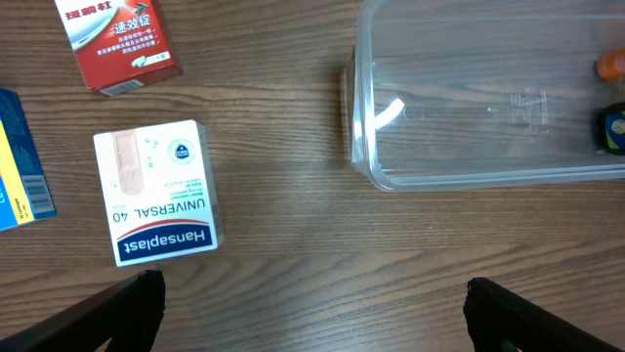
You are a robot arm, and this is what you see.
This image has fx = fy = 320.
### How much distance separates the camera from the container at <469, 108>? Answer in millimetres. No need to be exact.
Roughly 316 mm

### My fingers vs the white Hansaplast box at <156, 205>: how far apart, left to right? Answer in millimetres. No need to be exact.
125 mm to the left

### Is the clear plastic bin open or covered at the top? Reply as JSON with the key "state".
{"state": "open"}

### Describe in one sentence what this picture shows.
A top-down view of a wooden surface with a few small product boxes on the left, a clear plastic bin holding a couple of items at the upper right, and two dark gripper fingers at the bottom edge.

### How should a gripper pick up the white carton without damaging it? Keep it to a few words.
Grip opposite sides gently, without crushing.

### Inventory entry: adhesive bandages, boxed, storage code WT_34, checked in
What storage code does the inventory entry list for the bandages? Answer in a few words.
WT_34

